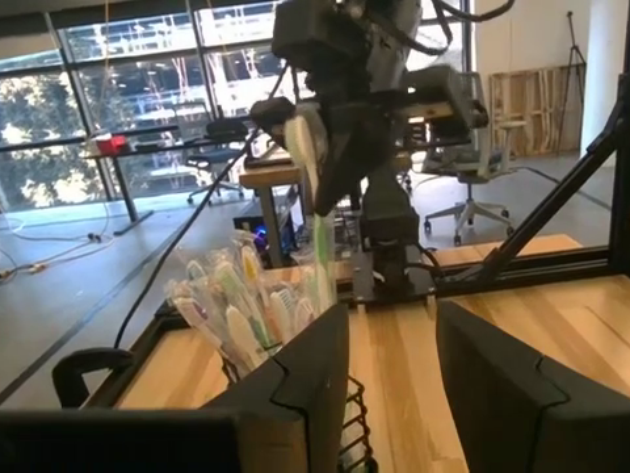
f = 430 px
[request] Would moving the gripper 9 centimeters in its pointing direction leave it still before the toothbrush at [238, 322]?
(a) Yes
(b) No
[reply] a
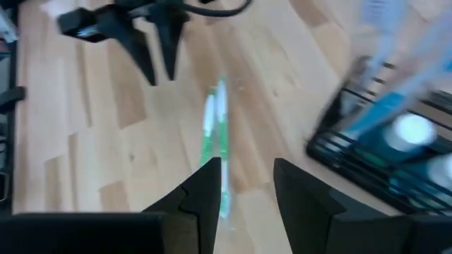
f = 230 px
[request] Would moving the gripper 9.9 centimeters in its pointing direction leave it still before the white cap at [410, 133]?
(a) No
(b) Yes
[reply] a
